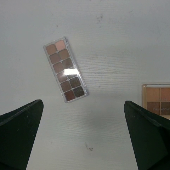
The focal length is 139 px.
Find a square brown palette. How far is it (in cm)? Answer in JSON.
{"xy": [160, 101], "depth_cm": 26.5}
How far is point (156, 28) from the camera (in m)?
0.27
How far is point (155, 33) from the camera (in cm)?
27.2
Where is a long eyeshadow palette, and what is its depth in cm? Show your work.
Pixel: (65, 69)
Opposite edges: (54, 41), (77, 98)
Apparent size = sqrt((77 - 54)**2 + (98 - 41)**2) = 61 px
True size ~ 13.0 cm
Depth = focal length * true size / apparent size = 139 * 13.0 / 61 = 29.6 cm
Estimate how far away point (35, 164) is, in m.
0.29
